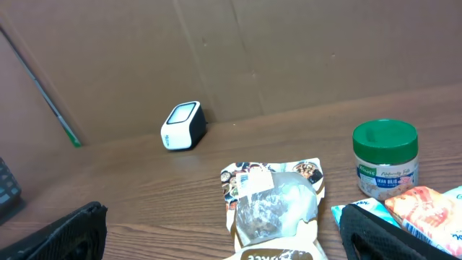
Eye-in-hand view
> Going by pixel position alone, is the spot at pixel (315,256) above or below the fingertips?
The spot at pixel (315,256) appears below the fingertips in the image.
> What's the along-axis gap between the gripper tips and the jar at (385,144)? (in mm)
Counting only the direction the gripper points, the jar at (385,144) is ahead of the jaw tips by 158 millimetres.
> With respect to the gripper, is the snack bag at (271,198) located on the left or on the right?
With respect to the fingers, the snack bag at (271,198) is located on the right.
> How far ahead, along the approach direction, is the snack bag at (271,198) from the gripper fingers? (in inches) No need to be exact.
Counting only the direction the gripper points, the snack bag at (271,198) is ahead of the jaw tips by 6 inches.
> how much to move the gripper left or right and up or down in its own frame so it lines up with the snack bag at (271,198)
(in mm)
To center the snack bag at (271,198) on the tool axis, the gripper moves 52 millimetres to the right and 127 millimetres down.
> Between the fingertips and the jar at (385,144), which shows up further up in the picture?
The jar at (385,144) is further up in the picture.
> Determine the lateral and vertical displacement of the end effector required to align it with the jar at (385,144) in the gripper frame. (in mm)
The alignment correction needed for the jar at (385,144) in the end effector's frame is 174 millimetres to the right and 51 millimetres down.
